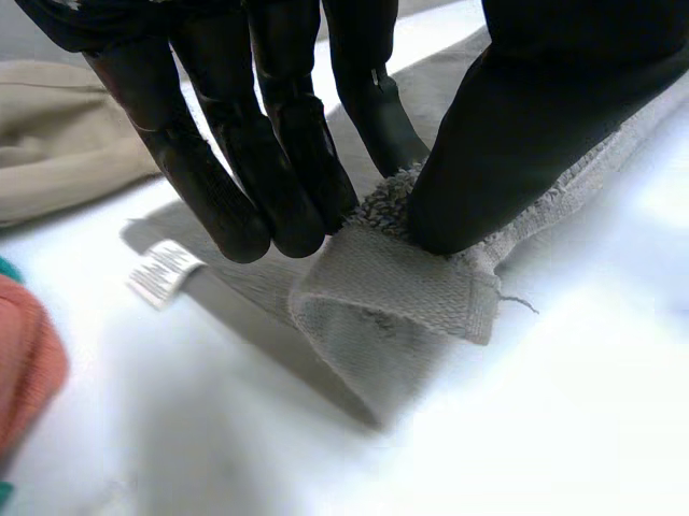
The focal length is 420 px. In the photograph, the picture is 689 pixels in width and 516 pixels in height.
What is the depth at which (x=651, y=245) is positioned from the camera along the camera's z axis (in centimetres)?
25.4

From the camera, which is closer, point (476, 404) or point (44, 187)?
point (476, 404)

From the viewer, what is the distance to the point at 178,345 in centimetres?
23.0

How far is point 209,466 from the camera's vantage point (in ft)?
0.587

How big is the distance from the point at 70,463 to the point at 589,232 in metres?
0.309

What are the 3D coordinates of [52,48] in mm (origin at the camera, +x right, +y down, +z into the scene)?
(-372, -270, 531)

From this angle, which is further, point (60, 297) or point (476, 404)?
point (60, 297)

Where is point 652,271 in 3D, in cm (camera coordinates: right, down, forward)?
(17.5, 0.6, 23.9)

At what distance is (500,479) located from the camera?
16.7cm

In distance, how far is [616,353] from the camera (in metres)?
0.204

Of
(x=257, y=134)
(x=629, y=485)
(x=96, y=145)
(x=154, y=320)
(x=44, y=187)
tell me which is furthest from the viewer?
(x=96, y=145)

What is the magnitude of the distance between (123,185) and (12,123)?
0.342 feet

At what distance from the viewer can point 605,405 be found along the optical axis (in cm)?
18.6

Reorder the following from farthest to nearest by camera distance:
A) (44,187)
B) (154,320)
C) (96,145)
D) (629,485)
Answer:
(96,145) → (44,187) → (154,320) → (629,485)

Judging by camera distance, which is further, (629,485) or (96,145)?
(96,145)

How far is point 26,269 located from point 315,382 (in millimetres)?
229

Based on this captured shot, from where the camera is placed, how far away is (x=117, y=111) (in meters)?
0.441

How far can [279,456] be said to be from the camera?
180 mm

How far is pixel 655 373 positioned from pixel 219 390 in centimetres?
20.7

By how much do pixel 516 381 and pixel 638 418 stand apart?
0.167 ft

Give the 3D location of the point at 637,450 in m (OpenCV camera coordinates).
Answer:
(0.120, 0.078, 0.171)

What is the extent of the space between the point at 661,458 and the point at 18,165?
44.5 cm

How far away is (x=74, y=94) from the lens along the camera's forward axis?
0.411m
